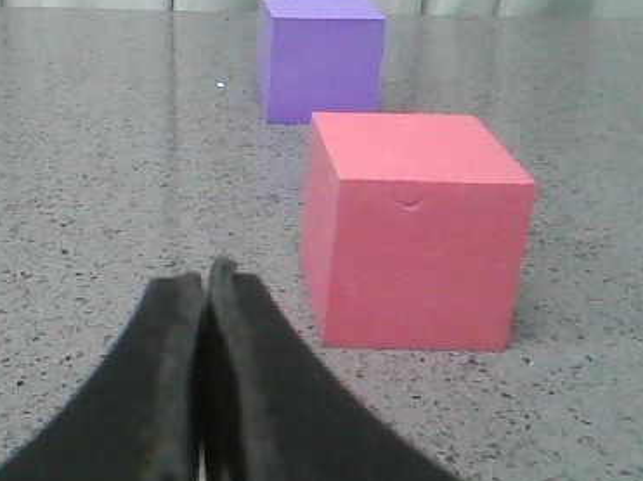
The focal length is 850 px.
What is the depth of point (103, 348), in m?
0.269
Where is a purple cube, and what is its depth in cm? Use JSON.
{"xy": [323, 42], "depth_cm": 44.8}
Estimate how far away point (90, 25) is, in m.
0.658
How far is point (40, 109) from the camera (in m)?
0.475
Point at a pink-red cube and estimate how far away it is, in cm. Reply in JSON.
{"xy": [418, 199], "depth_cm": 25.3}
